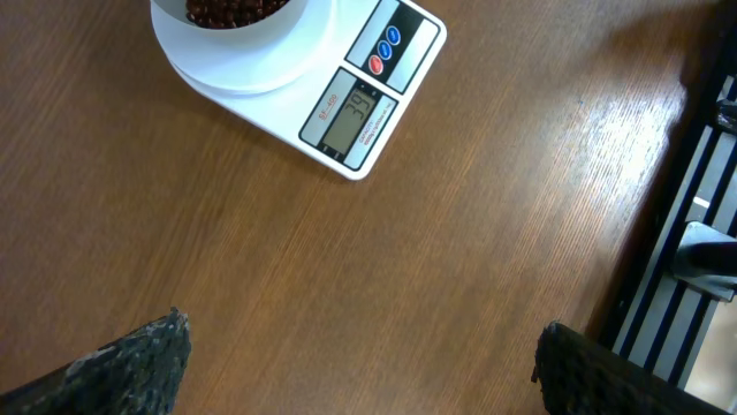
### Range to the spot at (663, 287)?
0.286 m.

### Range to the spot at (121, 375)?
0.070 m.

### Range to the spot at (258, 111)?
0.294 m.

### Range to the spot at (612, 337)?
0.288 m.

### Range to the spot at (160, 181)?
0.313 m.

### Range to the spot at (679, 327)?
0.287 m.

